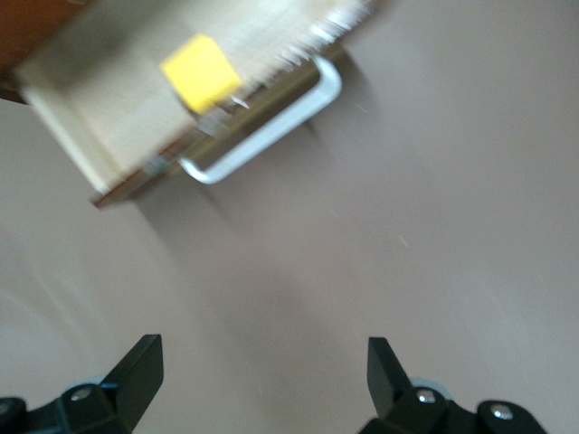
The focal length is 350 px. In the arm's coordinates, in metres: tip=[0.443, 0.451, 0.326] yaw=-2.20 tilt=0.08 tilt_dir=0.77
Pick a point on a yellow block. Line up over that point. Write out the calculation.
Yellow block: pixel (200, 71)
Where the gripper would land: (299, 236)
Offset right in the picture ≈ -0.082 m
Offset up in the picture ≈ 0.177 m
Picture right, in the arm's axes = (cos(yaw), sin(yaw)) = (cos(-2.20), sin(-2.20)) = (-0.589, -0.808)
Picture up, in the arm's axes = (-sin(yaw), cos(yaw)) = (0.808, -0.589)
Move = offset right × picture right + offset up × picture up = -0.082 × (-0.589, -0.808) + 0.177 × (0.808, -0.589) = (0.191, -0.038) m
Target = tip + move = (0.443, 0.451) + (0.191, -0.038) = (0.634, 0.413) m
Length of the move = √(0.191² + (-0.038)²) = 0.195 m
Lined up before moving (within 0.02 m)? 0.195 ≥ 0.02, so no
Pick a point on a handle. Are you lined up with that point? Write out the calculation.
Handle: pixel (272, 127)
Where the gripper would land: (299, 236)
Offset right in the picture ≈ -0.019 m
Offset up in the picture ≈ 0.130 m
Picture right, in the arm's axes = (cos(yaw), sin(yaw)) = (cos(-2.20), sin(-2.20)) = (-0.589, -0.808)
Picture up, in the arm's axes = (-sin(yaw), cos(yaw)) = (0.808, -0.589)
Move = offset right × picture right + offset up × picture up = -0.019 × (-0.589, -0.808) + 0.130 × (0.808, -0.589) = (0.116, -0.061) m
Target = tip + move = (0.443, 0.451) + (0.116, -0.061) = (0.559, 0.390) m
Length of the move = √(0.116² + (-0.061)²) = 0.131 m
Lined up (within 0.02 m)? 0.131 ≥ 0.02, so no
